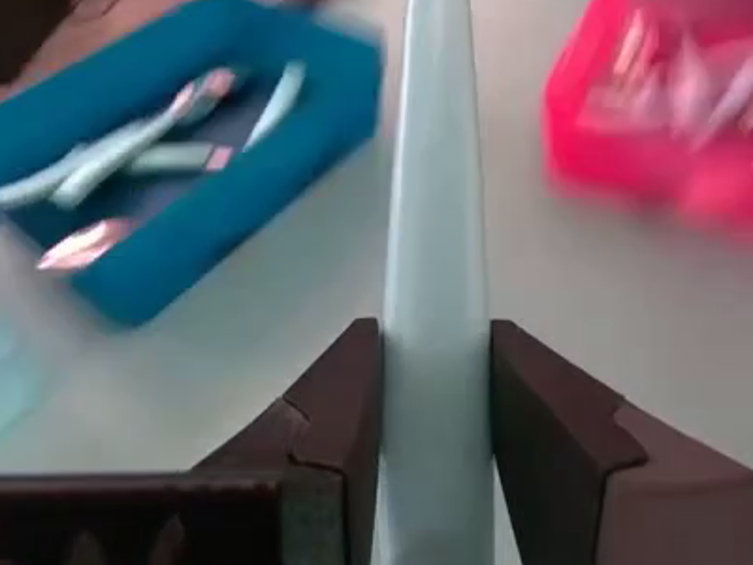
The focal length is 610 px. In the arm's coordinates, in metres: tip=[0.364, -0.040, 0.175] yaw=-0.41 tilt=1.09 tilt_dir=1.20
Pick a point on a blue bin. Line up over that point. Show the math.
Blue bin: pixel (198, 213)
Going straight down, the gripper lands at: (434, 347)
Offset right in the picture: about -0.123 m
Offset up in the picture: about 0.184 m
Picture right, in the arm's axes = (cos(yaw), sin(yaw)) = (cos(-0.41), sin(-0.41)) = (0.917, -0.399)
Picture up, in the arm's axes = (-sin(yaw), cos(yaw)) = (0.399, 0.917)
Move = offset right * picture right + offset up * picture up = -0.123 * (0.917, -0.399) + 0.184 * (0.399, 0.917) = (-0.039, 0.218) m
Goal = tip + move = (0.364, -0.040) + (-0.039, 0.218) = (0.325, 0.178) m
Distance to move = sqrt((-0.039)^2 + 0.218^2) = 0.221 m
Lined up already (within 0.02 m)? 0.221 >= 0.02, so no
